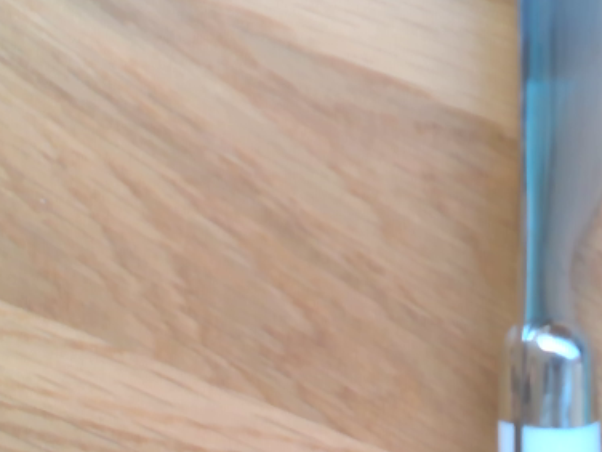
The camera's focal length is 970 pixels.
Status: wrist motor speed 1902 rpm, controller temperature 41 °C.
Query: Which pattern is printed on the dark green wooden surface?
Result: The wooden surface is not dark green but light brown, and it shows natural grain rather than a printed pattern.
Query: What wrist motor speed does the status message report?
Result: The reported wrist motor speed is 1902 rpm.
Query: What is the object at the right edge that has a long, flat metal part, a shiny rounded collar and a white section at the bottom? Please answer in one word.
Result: Knife
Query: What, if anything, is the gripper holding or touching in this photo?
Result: No gripper fingers are visible in the photo, and nothing can be seen being held or touched by them.
Query: camera to point x=404, y=441 distance pls
Roughly is fine.
Result: 6 inches.
